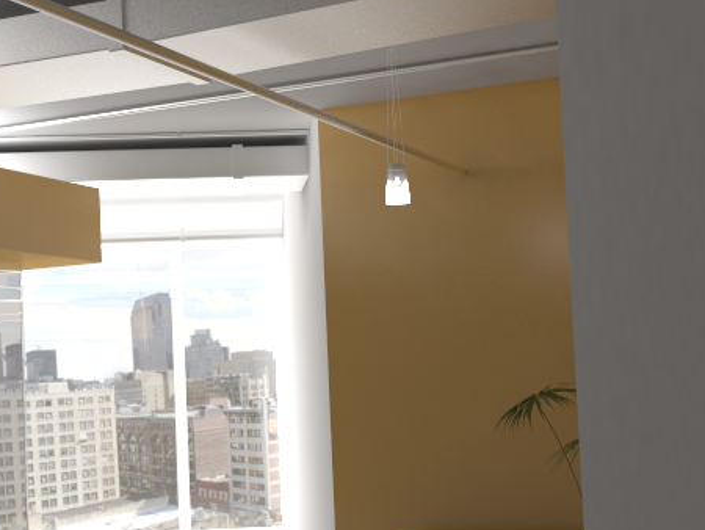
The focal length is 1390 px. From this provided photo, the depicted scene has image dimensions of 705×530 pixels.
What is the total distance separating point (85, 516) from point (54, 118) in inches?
354

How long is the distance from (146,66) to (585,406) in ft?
16.9

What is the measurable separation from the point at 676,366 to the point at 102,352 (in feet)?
56.6

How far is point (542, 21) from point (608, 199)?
6226 mm

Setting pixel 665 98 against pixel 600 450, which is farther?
pixel 600 450

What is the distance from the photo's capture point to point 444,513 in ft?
38.5

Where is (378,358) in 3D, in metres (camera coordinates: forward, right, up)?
(12.06, 0.22, -0.81)

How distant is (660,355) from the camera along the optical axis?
3469 millimetres

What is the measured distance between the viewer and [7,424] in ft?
40.2

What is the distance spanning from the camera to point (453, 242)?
11.9 m

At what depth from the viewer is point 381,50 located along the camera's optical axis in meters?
10.5

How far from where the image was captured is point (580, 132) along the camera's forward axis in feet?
13.5

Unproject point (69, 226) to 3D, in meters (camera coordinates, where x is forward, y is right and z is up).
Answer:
(12.55, -2.56, 0.35)

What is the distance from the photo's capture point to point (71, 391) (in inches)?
783

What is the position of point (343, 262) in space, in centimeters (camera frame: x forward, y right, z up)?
(1227, -8, 2)

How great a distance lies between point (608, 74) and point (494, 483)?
810 centimetres

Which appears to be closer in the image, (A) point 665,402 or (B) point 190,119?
(A) point 665,402

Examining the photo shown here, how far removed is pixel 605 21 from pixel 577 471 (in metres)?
7.88

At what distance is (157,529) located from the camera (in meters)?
19.8

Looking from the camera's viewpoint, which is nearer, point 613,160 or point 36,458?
point 613,160

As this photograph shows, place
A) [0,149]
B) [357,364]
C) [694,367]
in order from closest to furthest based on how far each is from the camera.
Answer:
[694,367] → [357,364] → [0,149]

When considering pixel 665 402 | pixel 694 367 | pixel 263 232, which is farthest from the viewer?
pixel 263 232

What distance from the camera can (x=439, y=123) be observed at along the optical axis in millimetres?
12002
